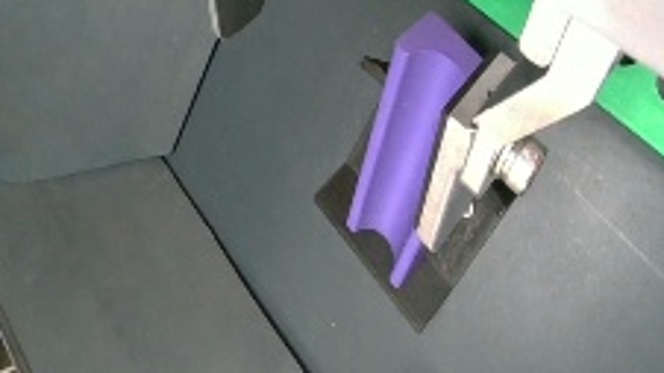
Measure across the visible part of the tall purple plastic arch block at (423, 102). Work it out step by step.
Actual size ~ 14.8 cm
Edge pixels: (384, 237), (446, 25)
Size in the image = sqrt((446 - 384)**2 + (237 - 25)**2) = 221 px
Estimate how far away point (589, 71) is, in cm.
8.9
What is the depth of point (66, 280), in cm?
47.4
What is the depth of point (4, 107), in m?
0.48
